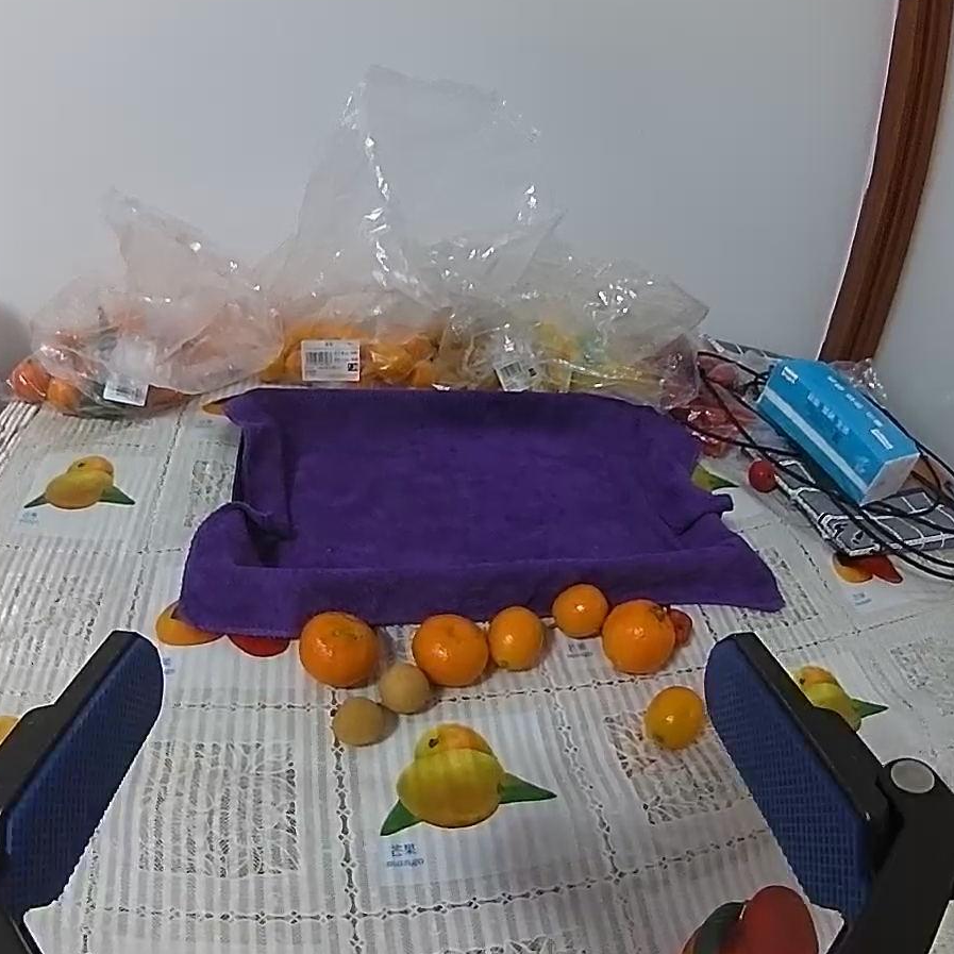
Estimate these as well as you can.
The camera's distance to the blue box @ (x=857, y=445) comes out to 49.5 cm.
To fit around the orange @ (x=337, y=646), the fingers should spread 4.2 cm.
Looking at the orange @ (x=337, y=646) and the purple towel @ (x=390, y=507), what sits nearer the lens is the orange.
